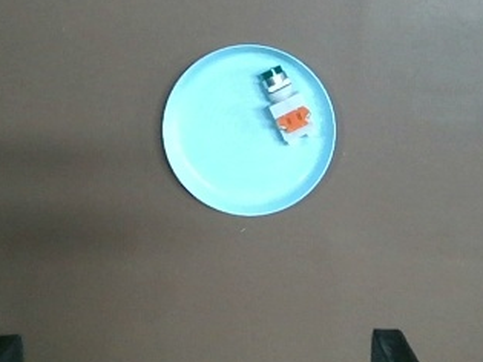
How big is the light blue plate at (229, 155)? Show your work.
Actual span ≈ 18.3 cm
Opposite edges: (163, 130), (335, 130)
Span in pixels = 335 - 163 = 172 px
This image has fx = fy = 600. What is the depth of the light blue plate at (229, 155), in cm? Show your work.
Depth = focal length · actual span / span in pixels = 600 · 18.3 / 172 = 63.8 cm
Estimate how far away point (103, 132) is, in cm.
65.4
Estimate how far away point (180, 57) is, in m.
0.64
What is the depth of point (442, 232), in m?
0.65
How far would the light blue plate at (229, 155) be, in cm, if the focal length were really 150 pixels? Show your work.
Depth = focal length · actual span / span in pixels = 150 · 18.3 / 172 = 16.0 cm
